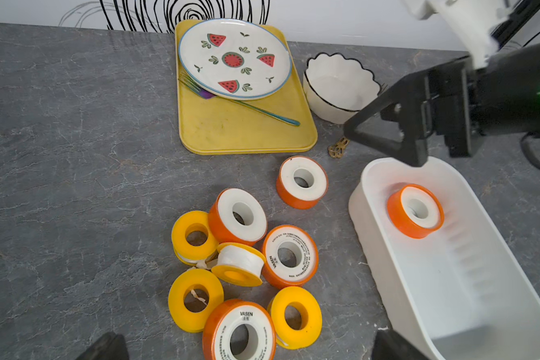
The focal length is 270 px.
**Question:** sideways offset the white storage box at (463, 305) vs gripper
**Answer:** right: 11.1 in

**Question:** teleop check: sideways distance from claw to the orange spool at (414, 208)?
**Answer:** right: 9.8 in

**Question:** Need the left-right offset of the yellow spool at (195, 279) wrt the fingertips.
**Answer:** left: 2.3 in

**Question:** Question for the scene: gripper goes 14 in ahead in its facing direction — is the orange spool at (414, 208) still beyond it?
**Answer:** nope

